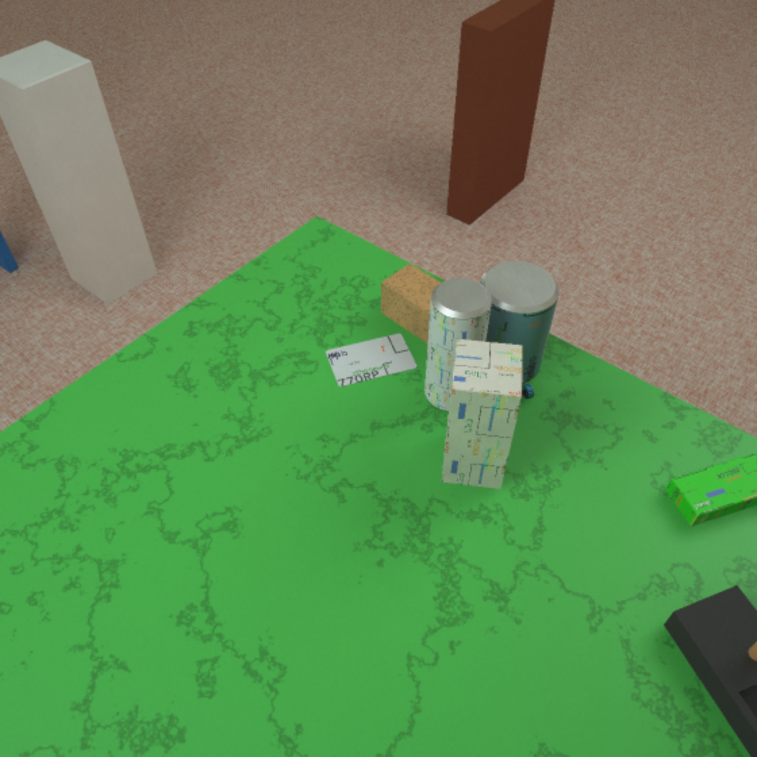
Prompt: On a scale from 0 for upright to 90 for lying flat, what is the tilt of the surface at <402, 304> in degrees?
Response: 1

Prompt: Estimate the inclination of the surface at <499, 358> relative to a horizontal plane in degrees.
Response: 0

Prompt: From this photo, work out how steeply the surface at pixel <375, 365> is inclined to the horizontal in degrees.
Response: 0

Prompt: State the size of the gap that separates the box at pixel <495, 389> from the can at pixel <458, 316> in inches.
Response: 1.0

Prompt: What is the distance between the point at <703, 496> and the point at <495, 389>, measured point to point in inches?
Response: 8.8

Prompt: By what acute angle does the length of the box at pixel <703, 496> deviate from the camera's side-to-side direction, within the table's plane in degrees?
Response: 18

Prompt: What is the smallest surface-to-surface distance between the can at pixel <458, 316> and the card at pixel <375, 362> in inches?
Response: 0.9

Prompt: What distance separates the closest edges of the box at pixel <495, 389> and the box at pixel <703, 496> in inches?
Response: 5.8

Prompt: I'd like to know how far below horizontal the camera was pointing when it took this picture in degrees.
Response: 48

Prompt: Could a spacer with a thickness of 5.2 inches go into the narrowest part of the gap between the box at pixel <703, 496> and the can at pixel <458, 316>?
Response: Yes

